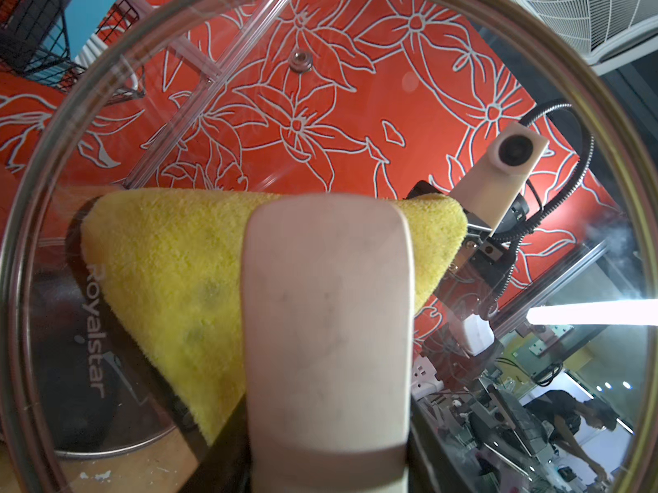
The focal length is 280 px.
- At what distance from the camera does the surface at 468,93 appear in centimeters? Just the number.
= 70.5
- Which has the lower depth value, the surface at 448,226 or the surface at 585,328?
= surface at 448,226
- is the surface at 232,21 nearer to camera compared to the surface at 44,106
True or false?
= False.
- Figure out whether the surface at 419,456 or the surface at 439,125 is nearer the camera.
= surface at 419,456
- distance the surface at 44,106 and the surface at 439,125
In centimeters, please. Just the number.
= 83.9
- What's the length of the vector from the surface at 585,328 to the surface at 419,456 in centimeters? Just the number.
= 81.8
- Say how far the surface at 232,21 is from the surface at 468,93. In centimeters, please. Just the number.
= 61.7
